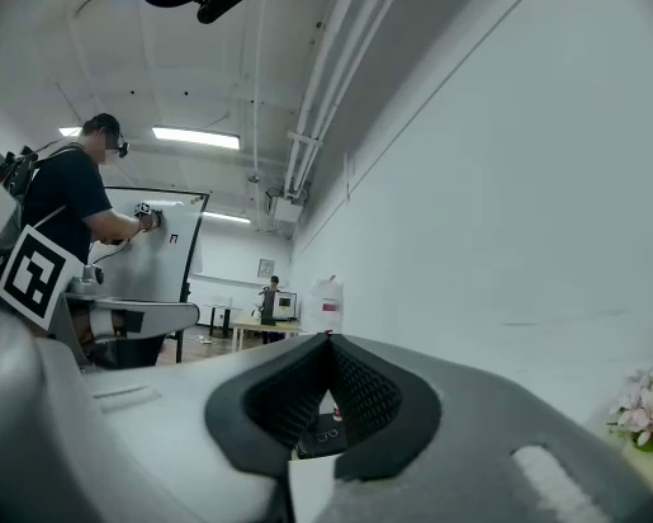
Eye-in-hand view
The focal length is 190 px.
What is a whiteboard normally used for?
It is used for writing or drawing with markers that can be wiped off.
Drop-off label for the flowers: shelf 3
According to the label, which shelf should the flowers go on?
Shelf 3
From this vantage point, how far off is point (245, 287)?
4.67 m.
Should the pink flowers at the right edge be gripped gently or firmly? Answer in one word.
Gently
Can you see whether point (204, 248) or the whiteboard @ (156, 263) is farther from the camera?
Point (204, 248).
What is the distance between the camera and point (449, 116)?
0.62 m.
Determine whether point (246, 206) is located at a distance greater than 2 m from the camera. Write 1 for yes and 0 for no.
1
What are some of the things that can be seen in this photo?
There are people, a whiteboard, ceiling lights, pipes, a table, pink flowers and a black-and-white square marker.
